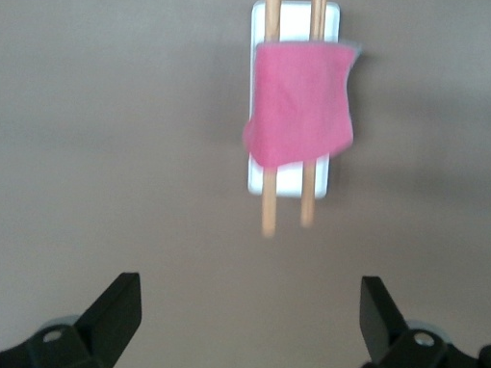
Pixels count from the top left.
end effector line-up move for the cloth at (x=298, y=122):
right by 33 millimeters, then up by 76 millimeters
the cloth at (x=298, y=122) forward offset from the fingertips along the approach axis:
207 millimeters
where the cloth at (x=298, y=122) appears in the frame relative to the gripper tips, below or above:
above
